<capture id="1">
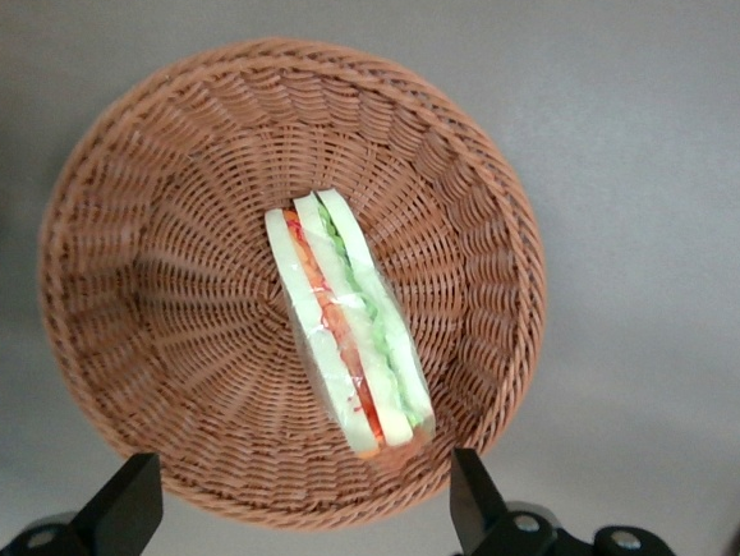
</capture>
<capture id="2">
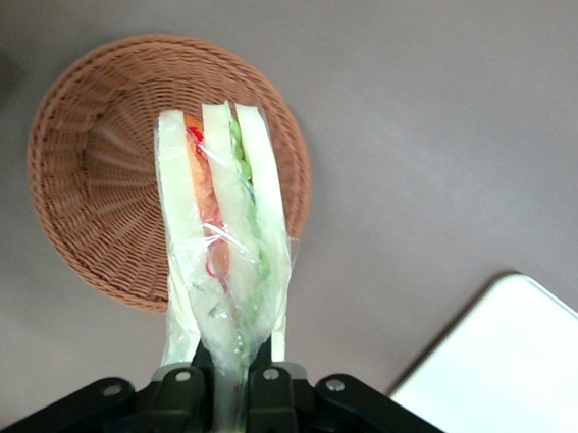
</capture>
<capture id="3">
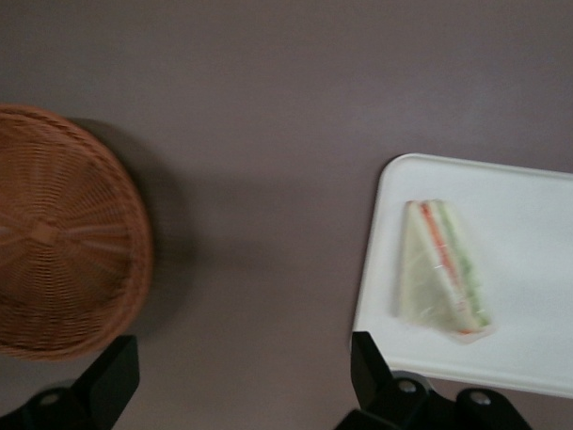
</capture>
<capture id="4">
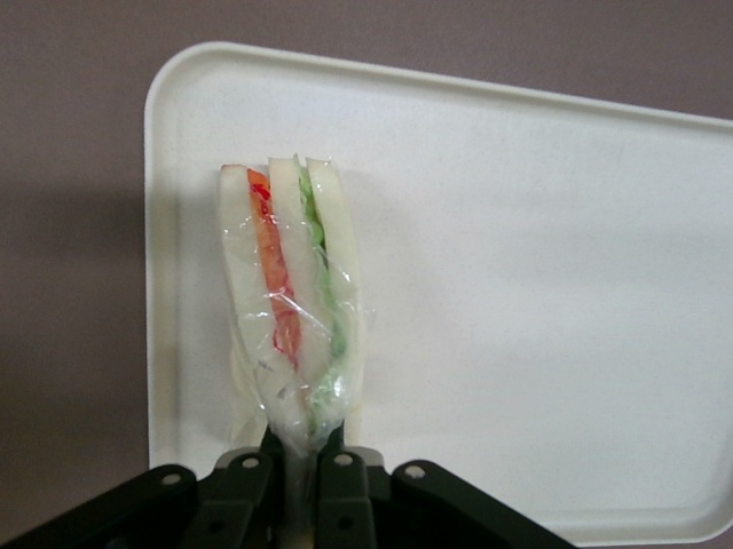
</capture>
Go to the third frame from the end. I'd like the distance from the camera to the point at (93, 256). 44.5 cm.
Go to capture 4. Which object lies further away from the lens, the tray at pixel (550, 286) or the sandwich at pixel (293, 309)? The tray.
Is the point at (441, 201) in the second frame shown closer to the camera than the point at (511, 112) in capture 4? Nope.
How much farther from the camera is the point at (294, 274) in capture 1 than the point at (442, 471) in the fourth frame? 15.1 cm.
